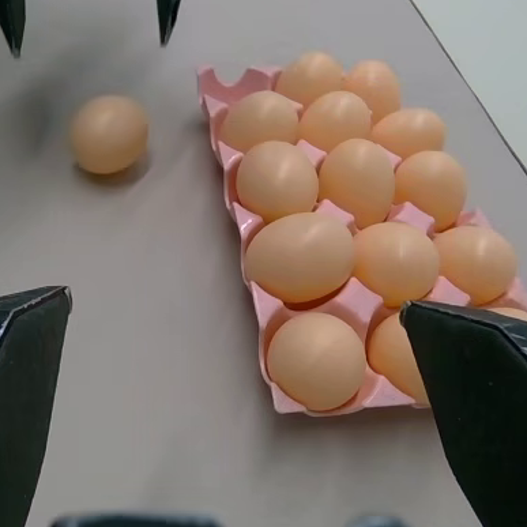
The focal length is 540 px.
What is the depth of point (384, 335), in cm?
22.6
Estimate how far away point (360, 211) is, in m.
0.272
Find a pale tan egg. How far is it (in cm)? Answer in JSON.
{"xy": [316, 361], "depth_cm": 20.3}
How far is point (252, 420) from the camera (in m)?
0.228
